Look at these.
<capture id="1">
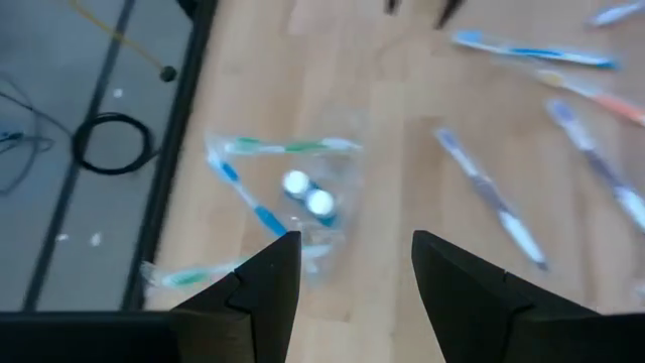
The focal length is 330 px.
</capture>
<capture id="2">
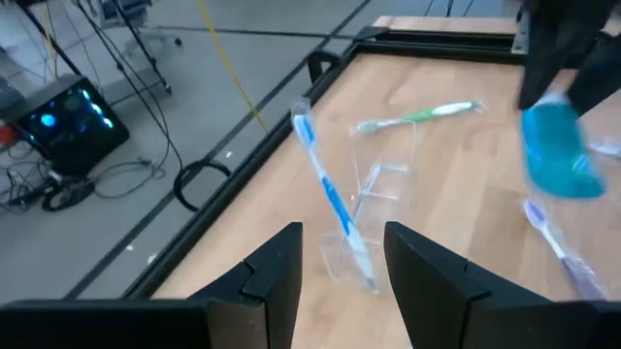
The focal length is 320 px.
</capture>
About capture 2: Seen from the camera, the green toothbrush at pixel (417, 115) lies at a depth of 48.0 centimetres.
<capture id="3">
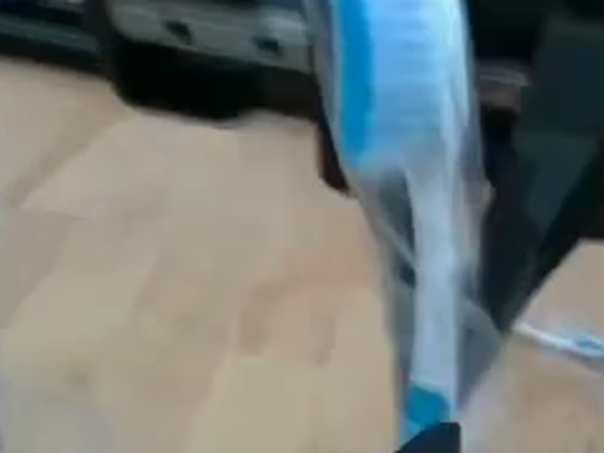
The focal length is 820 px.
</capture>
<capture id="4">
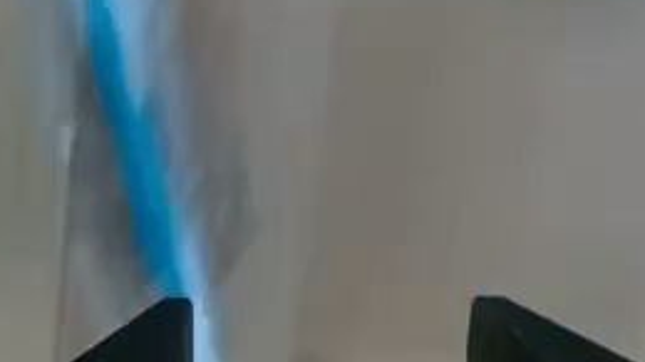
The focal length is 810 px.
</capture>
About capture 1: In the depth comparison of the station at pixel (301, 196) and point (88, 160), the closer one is the station at pixel (301, 196).
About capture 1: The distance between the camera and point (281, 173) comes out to 41.4 centimetres.
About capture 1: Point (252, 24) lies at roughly 48.5 centimetres from the camera.
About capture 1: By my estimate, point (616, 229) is 33.3 centimetres from the camera.
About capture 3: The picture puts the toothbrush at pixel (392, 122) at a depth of 11.4 centimetres.
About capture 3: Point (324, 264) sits 44.3 centimetres from the camera.
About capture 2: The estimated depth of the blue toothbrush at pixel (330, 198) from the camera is 30.0 centimetres.
